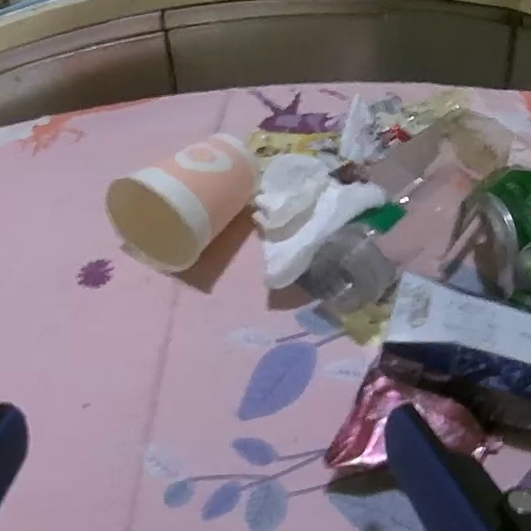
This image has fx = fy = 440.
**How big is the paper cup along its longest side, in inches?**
3.7 inches.

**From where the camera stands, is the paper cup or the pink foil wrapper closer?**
The pink foil wrapper.

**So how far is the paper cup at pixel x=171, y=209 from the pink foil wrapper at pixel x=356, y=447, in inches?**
About 5.8 inches, straight-line.

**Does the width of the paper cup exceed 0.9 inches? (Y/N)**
Y

